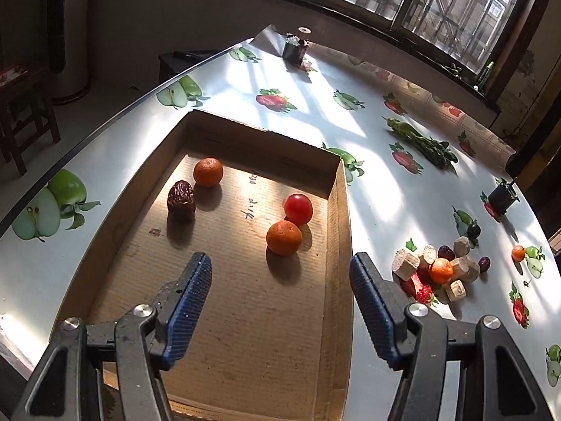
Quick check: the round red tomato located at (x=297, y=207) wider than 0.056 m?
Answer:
no
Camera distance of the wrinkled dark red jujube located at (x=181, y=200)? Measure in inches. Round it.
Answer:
about 9 in
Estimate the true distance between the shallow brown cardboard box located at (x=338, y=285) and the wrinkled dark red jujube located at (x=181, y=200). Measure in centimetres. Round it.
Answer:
about 16 cm
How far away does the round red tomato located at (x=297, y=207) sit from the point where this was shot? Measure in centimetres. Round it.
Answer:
about 26 cm
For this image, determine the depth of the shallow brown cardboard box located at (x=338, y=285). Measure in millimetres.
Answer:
about 223 mm
